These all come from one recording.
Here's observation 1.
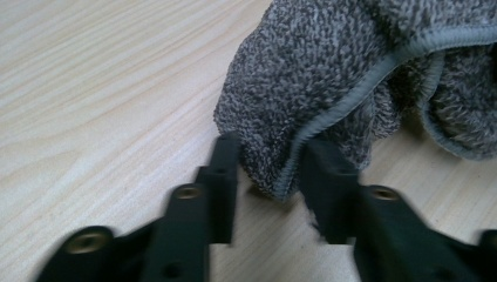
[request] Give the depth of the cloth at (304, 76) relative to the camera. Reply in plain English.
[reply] The cloth at (304, 76) sits about 7.8 centimeters away.
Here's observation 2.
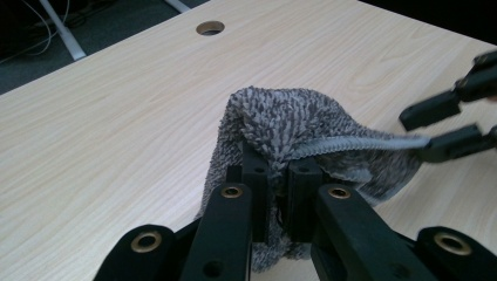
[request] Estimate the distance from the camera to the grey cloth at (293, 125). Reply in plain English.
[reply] About 9.5 centimeters.
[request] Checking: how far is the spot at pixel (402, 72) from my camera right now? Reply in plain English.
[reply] Estimated at 34.7 centimeters.
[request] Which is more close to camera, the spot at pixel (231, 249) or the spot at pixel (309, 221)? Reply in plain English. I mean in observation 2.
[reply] Closer: the spot at pixel (231, 249)
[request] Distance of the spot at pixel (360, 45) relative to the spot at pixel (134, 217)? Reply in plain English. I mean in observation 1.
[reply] approx 11.3 centimeters
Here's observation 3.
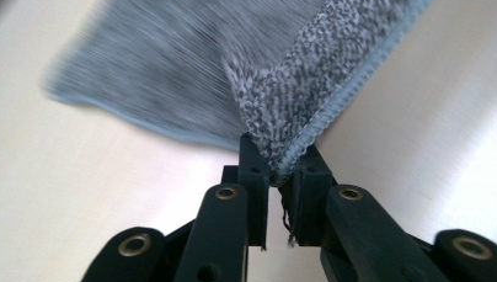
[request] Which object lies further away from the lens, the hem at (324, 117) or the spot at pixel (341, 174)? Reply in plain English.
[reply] The farther one is the spot at pixel (341, 174).
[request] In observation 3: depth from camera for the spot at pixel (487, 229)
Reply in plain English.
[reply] Approximately 10.8 centimeters.
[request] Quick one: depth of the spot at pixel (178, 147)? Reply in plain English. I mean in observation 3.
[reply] 17.3 centimeters or so.
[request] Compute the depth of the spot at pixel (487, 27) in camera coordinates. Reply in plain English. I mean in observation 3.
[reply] That's 13.1 centimeters.
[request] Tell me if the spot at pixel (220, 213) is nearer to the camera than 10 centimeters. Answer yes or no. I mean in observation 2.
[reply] Yes.
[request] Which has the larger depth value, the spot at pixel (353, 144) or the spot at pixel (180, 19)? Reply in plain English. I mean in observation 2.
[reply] The spot at pixel (180, 19) is farther.
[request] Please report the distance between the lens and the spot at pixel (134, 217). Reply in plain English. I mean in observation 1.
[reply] The camera is 11.5 centimeters from the spot at pixel (134, 217).
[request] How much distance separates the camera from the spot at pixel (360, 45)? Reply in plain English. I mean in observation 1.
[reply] I'd estimate 7.2 centimeters.
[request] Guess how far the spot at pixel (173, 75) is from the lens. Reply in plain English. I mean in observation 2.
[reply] Estimated at 36.8 centimeters.
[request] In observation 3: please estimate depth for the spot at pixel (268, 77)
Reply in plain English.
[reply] 10.7 centimeters.
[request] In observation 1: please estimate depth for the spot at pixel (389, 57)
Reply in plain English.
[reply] Maybe 7.1 centimeters.
